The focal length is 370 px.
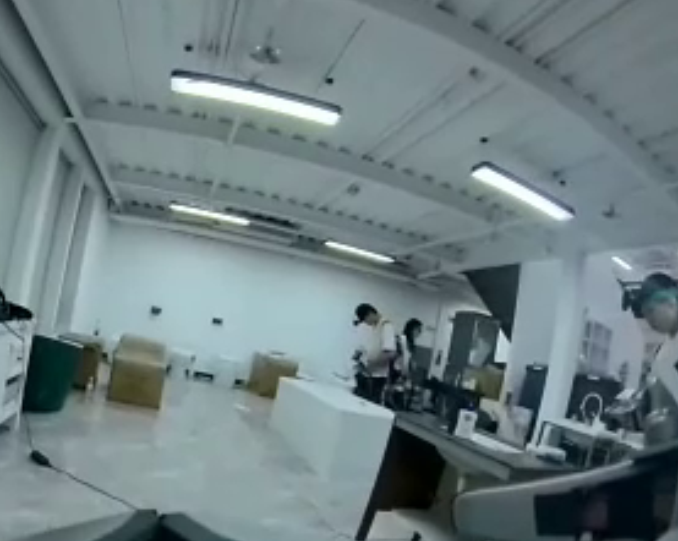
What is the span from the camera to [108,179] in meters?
3.93

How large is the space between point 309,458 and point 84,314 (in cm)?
306.6

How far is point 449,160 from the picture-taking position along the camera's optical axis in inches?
151.89

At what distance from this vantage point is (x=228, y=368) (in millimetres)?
4425

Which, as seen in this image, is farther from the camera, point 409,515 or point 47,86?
point 47,86

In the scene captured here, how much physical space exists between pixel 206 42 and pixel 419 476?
3.04 meters

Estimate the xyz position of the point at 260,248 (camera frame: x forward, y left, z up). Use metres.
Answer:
(4.785, 0.967, 0.295)

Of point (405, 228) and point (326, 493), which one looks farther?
point (405, 228)

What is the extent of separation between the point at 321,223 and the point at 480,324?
2.95m

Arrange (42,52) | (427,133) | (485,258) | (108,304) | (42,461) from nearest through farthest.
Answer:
(42,461), (42,52), (427,133), (108,304), (485,258)

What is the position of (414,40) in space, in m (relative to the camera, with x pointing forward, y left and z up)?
(2.358, -0.558, 1.402)

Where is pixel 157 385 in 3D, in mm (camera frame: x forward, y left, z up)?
(3252, 1724, -1141)

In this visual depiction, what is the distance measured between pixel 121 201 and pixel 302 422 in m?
3.41

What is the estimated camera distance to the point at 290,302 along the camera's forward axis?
487.7cm

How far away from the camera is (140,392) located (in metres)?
3.15

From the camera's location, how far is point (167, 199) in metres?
4.35

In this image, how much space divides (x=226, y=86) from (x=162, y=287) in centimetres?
275.7

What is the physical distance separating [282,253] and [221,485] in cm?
330.2

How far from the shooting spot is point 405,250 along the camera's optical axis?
17.996 feet

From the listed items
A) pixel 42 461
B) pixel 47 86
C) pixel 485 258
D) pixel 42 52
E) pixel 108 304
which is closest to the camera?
pixel 42 461

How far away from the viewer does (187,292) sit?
4.33m

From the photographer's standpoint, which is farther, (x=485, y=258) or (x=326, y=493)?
(x=485, y=258)

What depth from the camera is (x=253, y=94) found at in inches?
94.85
